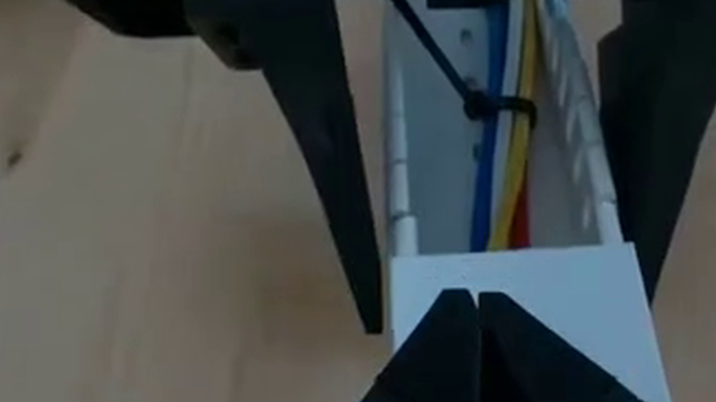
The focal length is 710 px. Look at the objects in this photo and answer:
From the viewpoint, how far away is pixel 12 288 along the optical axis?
21.6cm

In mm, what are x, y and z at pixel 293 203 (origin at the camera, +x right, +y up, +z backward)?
(-19, -1, -220)

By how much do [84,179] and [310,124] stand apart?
0.11m

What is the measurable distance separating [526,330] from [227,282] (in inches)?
5.26

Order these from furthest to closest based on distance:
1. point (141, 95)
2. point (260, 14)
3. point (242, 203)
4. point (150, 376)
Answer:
point (141, 95), point (242, 203), point (150, 376), point (260, 14)

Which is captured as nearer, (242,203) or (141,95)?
(242,203)

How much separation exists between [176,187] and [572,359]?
0.563 feet

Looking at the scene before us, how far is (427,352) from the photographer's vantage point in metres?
0.08

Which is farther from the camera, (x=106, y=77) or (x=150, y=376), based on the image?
(x=106, y=77)

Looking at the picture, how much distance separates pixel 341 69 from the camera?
0.497 feet

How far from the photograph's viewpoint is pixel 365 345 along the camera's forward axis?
0.19 metres

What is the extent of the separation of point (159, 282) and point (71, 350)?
0.097 ft

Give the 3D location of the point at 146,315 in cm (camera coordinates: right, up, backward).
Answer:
(-5.9, -3.2, -20.5)

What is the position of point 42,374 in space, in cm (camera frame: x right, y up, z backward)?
(-8.6, -4.7, -19.9)

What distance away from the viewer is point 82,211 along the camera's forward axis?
22.9 centimetres

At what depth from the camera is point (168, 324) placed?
203mm

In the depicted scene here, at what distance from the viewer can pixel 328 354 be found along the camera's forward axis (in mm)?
191

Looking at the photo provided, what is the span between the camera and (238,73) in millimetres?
253

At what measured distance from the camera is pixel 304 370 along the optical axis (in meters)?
0.19

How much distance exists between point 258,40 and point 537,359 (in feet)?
0.31

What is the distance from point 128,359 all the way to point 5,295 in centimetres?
4.7

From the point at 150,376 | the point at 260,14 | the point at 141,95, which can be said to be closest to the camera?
the point at 260,14

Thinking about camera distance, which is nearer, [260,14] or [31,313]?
[260,14]
